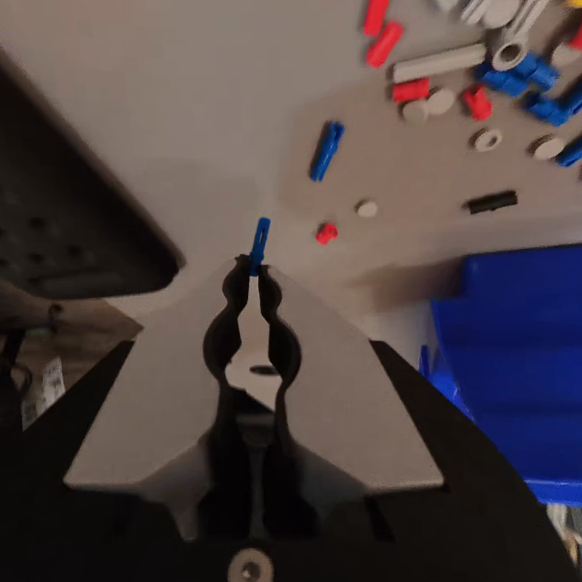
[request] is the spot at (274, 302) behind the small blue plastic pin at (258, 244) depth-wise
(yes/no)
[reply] No
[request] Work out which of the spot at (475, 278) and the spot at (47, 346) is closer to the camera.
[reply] The spot at (475, 278)
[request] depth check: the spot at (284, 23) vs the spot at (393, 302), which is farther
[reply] The spot at (393, 302)
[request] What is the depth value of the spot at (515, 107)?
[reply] 5.1 inches
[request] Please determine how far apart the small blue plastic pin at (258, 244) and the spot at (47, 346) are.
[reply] 115.8 inches
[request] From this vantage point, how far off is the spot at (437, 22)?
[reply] 4.3 inches
